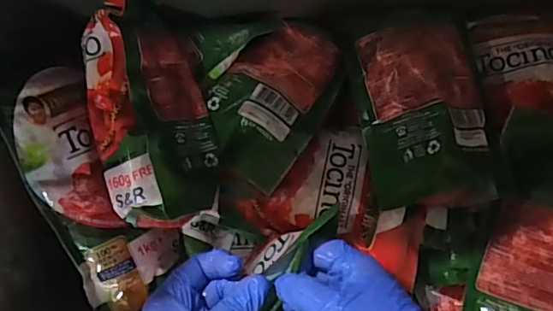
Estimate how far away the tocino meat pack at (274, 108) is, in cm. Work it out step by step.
Edges: (324, 33), (223, 175)
Actual size ≈ 17.5 cm
Size in the image = √((324 - 223)² + (175 - 33)²) = 174 px
Focal length ≈ 510 px
Depth = focal length · actual size / size in the image = 510 · 17.5 / 174 = 51.3 cm
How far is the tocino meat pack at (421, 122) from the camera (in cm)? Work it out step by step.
Edges: (396, 12), (439, 204)
Actual size ≈ 19.7 cm
Size in the image = √((439 - 396)² + (204 - 12)²) = 197 px
Depth = focal length · actual size / size in the image = 510 · 19.7 / 197 = 51.0 cm
